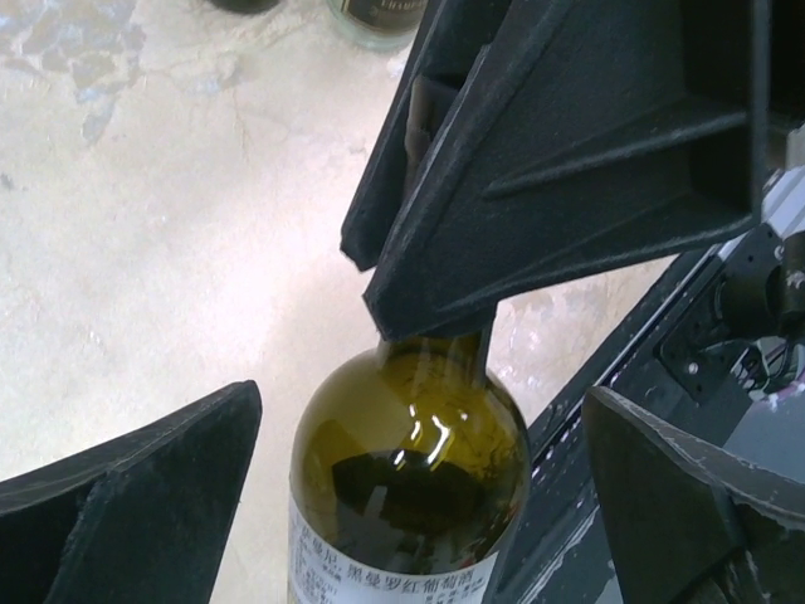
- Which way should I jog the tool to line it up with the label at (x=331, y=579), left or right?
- left
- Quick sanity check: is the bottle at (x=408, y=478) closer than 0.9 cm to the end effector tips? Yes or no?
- no
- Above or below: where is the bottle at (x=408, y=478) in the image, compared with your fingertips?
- below
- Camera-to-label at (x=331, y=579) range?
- about 15 cm
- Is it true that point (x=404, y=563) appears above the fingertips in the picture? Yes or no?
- no
